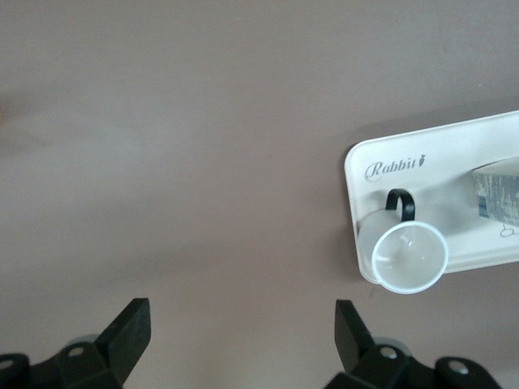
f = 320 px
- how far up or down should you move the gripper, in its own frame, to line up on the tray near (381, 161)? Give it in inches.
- It's 3.5 in up in the gripper's frame.
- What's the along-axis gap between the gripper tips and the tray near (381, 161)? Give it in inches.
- Approximately 11.6 in.
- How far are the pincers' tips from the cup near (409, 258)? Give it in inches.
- 15.1 in in a straight line.
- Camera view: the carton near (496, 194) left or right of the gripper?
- Going by the photo, right.
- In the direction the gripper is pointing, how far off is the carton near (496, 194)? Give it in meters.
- Something like 0.237 m.
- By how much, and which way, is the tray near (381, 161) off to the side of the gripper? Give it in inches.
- Should be 7.1 in right.
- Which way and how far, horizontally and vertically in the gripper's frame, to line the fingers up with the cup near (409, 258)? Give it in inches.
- It's 9.1 in right and 2.1 in down.
